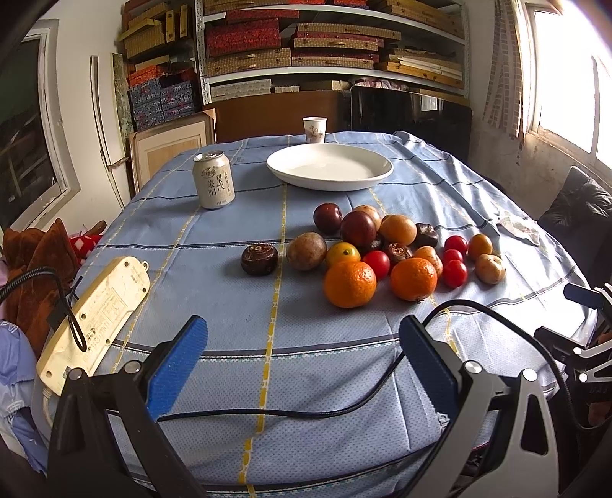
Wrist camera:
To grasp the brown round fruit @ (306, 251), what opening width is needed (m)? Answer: 0.044
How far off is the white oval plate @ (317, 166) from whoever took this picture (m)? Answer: 0.502
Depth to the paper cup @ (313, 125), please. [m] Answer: 0.623
